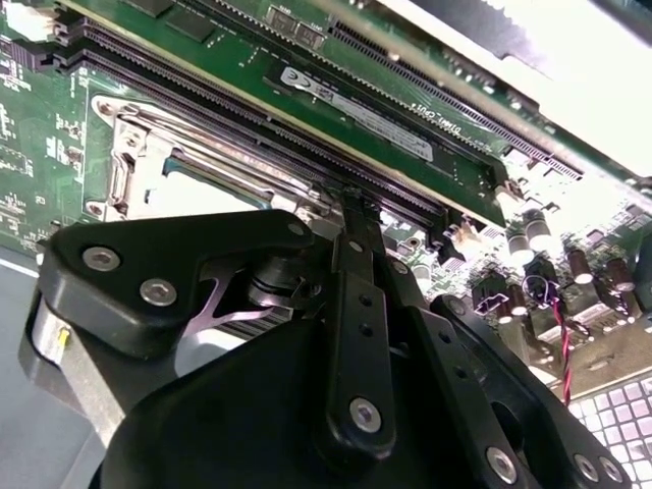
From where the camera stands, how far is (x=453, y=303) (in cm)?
11.9

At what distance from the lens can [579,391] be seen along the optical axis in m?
0.162

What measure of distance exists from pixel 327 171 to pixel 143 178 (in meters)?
0.071

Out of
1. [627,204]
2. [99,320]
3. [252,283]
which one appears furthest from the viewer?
[627,204]

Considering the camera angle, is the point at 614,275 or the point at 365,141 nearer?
the point at 365,141

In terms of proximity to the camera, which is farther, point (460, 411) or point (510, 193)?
point (510, 193)

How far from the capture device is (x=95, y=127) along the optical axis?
0.149 m

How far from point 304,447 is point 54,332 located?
0.049m

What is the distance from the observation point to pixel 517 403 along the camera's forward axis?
0.092 metres

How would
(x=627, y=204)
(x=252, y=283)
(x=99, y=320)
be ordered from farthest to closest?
(x=627, y=204) → (x=252, y=283) → (x=99, y=320)

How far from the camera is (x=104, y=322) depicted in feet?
0.219

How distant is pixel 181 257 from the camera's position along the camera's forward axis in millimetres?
81

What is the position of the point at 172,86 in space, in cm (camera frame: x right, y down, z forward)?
(-5.0, -5.1, 13.2)

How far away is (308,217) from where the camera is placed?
158 millimetres

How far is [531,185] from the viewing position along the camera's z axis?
5.47 inches

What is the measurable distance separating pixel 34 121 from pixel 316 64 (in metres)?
0.113

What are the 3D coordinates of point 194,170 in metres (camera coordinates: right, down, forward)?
(-0.049, -0.027, 0.150)

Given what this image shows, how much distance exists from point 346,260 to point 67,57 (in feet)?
0.333

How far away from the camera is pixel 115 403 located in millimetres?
63

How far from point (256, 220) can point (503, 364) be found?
0.234ft

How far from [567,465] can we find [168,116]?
145mm

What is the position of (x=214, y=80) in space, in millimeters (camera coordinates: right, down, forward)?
(-26, -38, 94)

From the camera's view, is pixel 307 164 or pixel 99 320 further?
pixel 307 164
